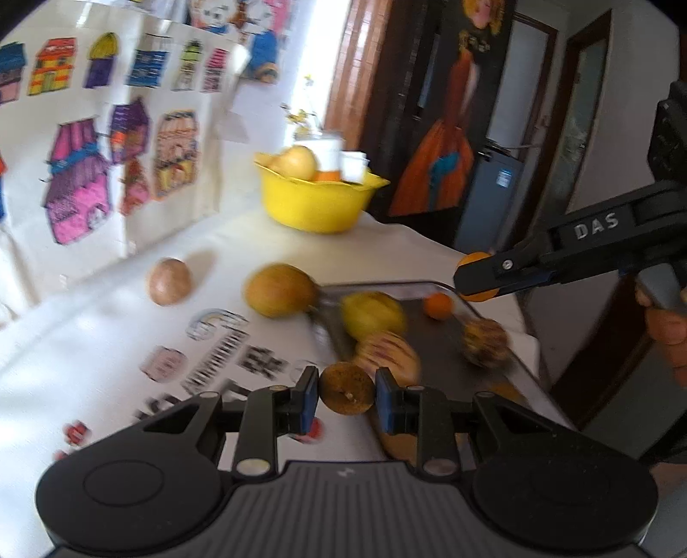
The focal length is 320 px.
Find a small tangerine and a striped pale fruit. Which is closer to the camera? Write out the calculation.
Small tangerine: at (437, 306), depth ≈ 35.3 cm
Striped pale fruit: at (389, 352), depth ≈ 23.5 cm
Comparison: 23.5 < 35.3
Closer to the camera: striped pale fruit
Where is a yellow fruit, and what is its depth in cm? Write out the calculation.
Location: (372, 314)
Edges: (342, 320), (402, 309)
Apparent size = √((402 - 342)² + (320 - 309)²) = 61 px
Real size ≈ 5.8 cm
Distance from the camera = focal length × real size / apparent size = 320 × 5.8 / 61 = 30.4 cm
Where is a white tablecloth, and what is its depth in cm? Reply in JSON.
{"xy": [128, 326], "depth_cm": 24.9}
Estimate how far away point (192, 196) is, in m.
0.371
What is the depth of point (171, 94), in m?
0.259
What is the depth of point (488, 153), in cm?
128.9
